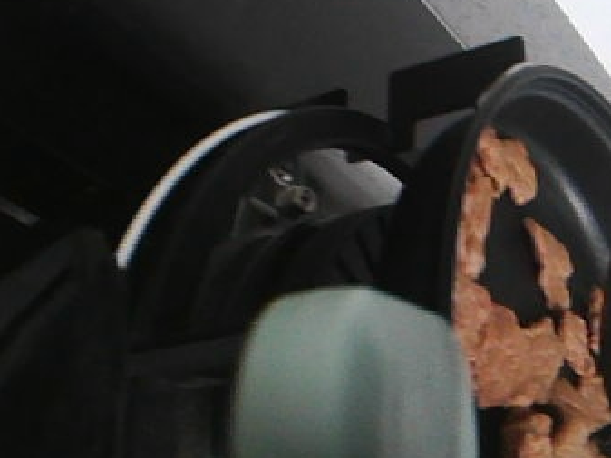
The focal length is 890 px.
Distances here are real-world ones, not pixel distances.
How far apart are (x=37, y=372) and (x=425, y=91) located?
208mm

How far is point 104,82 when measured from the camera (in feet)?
0.758

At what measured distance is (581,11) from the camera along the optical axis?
481mm

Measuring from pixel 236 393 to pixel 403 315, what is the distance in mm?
22

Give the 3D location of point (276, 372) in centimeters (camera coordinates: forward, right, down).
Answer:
(9.5, -0.3, 1.4)

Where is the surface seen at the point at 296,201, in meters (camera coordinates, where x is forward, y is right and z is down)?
(0.257, -0.003, -0.008)

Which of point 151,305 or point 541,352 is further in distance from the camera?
point 541,352

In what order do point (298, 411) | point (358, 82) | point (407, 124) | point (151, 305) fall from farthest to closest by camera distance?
point (358, 82) → point (407, 124) → point (151, 305) → point (298, 411)

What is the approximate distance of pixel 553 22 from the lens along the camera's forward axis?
0.472 meters

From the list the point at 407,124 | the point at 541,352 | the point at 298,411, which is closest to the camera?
the point at 298,411

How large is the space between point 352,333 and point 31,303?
32mm

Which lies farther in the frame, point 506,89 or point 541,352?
point 541,352

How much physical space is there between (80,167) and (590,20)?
35.7 centimetres

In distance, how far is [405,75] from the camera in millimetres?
290

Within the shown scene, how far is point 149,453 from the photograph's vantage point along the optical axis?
20.6cm

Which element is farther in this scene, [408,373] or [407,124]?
[407,124]

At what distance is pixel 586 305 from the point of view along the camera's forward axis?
273mm

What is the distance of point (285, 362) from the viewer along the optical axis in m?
0.095

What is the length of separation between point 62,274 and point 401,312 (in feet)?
0.125

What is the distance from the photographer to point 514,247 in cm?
24.5

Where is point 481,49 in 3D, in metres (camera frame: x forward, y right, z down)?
(0.270, 0.055, -0.056)

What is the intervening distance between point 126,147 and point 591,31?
1.141ft

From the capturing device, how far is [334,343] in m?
0.094
